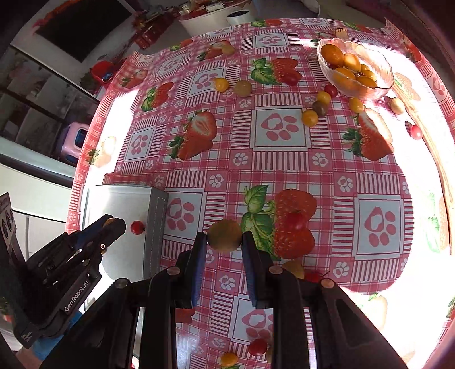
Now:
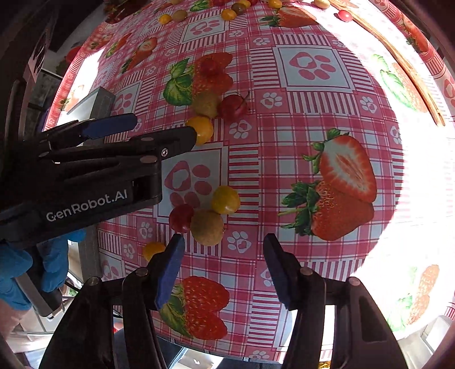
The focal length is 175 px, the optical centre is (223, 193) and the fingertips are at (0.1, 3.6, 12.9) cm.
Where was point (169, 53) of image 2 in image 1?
[238, 160]
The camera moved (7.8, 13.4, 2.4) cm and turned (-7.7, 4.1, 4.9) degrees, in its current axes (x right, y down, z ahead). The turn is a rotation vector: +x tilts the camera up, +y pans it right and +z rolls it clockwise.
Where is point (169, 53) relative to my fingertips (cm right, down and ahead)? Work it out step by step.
Same point in image 1: (238, 160)
Lens distortion: too large to triangulate
Estimated depth ≈ 18.5 cm
Right of the camera ≈ -7.9 cm
Down from the camera ≈ -20.6 cm
Offset = (right, down, depth) − fingertips = (-7.9, -20.6, 18.5) − (0.1, 3.6, 12.9) = (-8.0, -24.2, 5.6) cm
Would the fingertips close on that exact spot? no
